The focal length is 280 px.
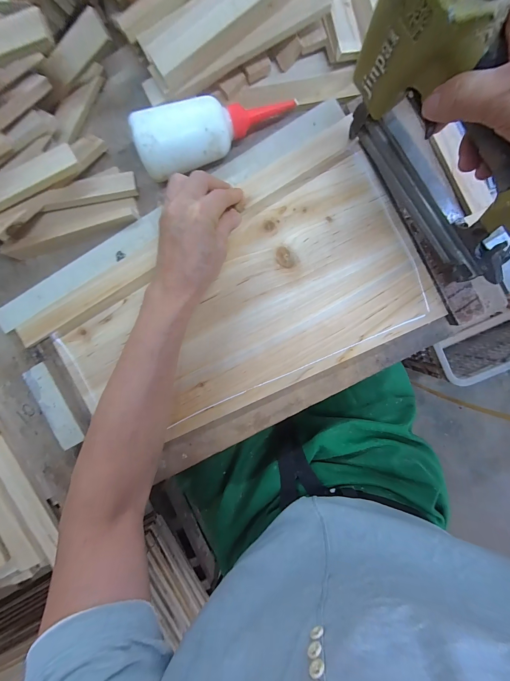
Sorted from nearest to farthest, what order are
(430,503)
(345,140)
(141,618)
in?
(141,618), (345,140), (430,503)

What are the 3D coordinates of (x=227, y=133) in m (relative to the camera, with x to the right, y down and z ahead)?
(-0.029, -0.219, 0.292)

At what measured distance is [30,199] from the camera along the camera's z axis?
29.1cm

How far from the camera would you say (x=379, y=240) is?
12.61 inches

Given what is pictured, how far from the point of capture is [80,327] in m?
0.33

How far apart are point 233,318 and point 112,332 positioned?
14.8 centimetres

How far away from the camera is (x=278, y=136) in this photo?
0.31 metres

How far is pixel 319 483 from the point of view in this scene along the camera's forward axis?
0.37 metres

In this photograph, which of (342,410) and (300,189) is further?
(342,410)

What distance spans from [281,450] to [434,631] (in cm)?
25.6

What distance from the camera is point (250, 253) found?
0.32 m

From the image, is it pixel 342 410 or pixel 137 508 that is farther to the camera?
pixel 342 410

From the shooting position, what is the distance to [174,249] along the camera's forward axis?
0.836 feet

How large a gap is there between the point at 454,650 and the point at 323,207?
365 millimetres

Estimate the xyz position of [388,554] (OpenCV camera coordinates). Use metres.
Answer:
(0.117, 0.188, 0.242)

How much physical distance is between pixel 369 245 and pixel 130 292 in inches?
11.34

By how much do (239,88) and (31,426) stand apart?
1.558ft

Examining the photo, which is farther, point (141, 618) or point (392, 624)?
point (141, 618)

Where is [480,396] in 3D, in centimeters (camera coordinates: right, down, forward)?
(81.6, 20.4, 99.6)

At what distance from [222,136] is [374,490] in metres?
0.47

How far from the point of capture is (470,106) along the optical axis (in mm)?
169

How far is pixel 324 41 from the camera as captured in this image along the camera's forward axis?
300mm

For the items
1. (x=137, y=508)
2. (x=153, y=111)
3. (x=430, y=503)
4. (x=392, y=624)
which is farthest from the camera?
(x=430, y=503)
